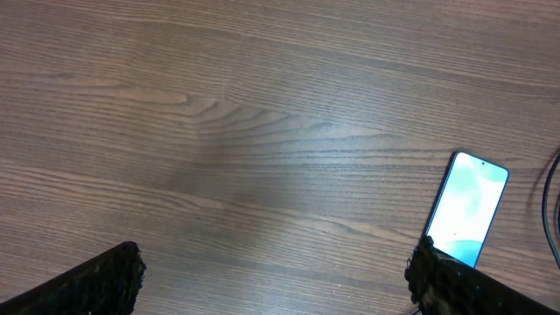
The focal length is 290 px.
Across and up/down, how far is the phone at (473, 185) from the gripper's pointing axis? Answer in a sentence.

Move the gripper 24.8cm right and 11.8cm down.

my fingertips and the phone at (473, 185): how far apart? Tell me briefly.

Close to 36.5cm.

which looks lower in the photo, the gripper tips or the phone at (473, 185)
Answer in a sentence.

The gripper tips are lower in the photo.

